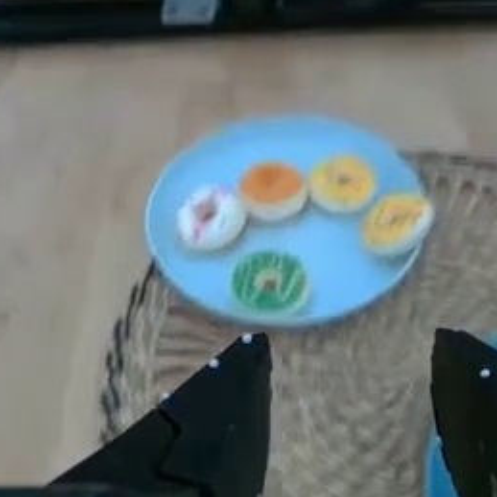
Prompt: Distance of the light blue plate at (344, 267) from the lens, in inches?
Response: Measured from the camera, the light blue plate at (344, 267) is 15.7 in away.

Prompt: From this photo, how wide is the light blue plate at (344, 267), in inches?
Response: The span of the light blue plate at (344, 267) from edge to edge is 7.3 in.

